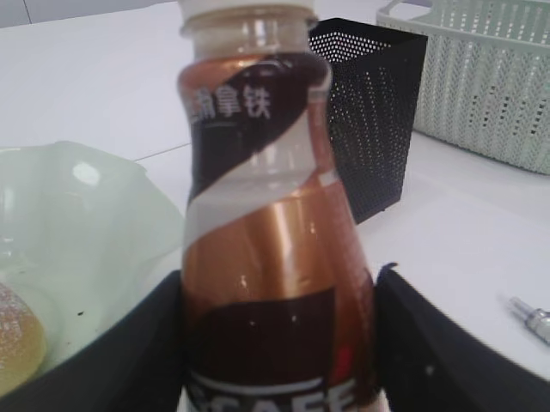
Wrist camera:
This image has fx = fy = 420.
The distance from the gripper fingertips to the pen holder near <374, 112> is what?
=> 5.4 inches
Which way should I jog the tool to line it up with the basket near <481, 77>, left or right?
=> right
How far from the tips of my gripper is the bottle near <266, 257>?
=> 1.5 inches
I want to point straight at the basket near <481, 77>. In my camera view, up or down?
=> up
Tell me whether the jaws would still fall short of the basket near <481, 77> once pushed 20 inches along their axis. Write 1 for yes and 0 for no.
=> 0
